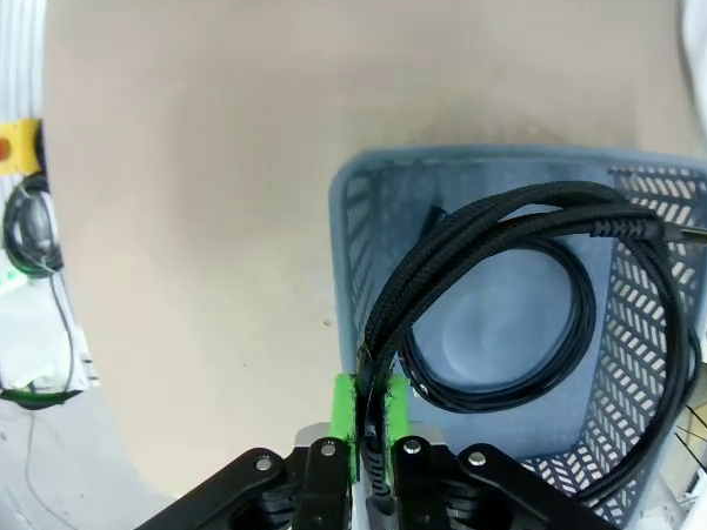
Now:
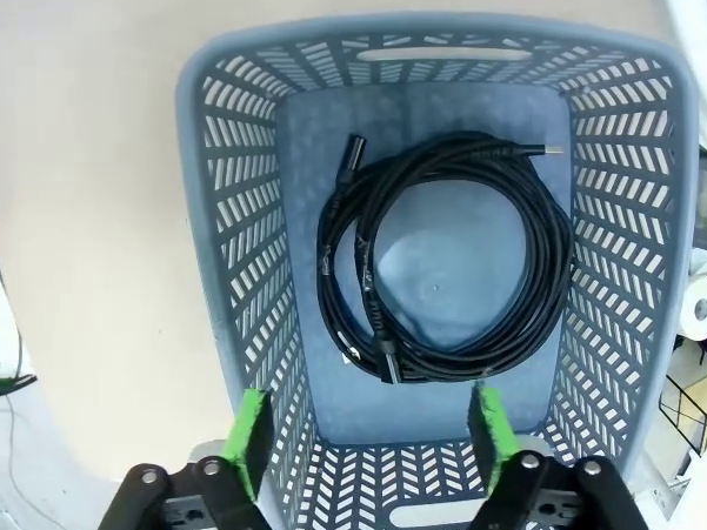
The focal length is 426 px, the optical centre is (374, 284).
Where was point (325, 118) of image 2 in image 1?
[412, 188]
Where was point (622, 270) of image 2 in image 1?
[651, 327]
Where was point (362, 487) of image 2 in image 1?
hidden
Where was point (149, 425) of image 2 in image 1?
[222, 447]
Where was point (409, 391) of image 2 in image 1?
[467, 419]
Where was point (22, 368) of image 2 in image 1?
[71, 384]
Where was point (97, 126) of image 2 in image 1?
[187, 175]
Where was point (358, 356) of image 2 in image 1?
[426, 391]
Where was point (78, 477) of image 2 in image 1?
[97, 482]
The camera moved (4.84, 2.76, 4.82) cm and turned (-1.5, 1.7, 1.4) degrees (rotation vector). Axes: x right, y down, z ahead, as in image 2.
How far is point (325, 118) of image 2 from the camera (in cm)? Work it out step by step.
Match in image 1: (412, 188)
Lens distortion: too large to triangulate
Depth by eye: about 25.9 cm
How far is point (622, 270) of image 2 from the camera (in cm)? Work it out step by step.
Match in image 1: (651, 327)
Lens distortion: too large to triangulate
Depth by eye: about 22.2 cm
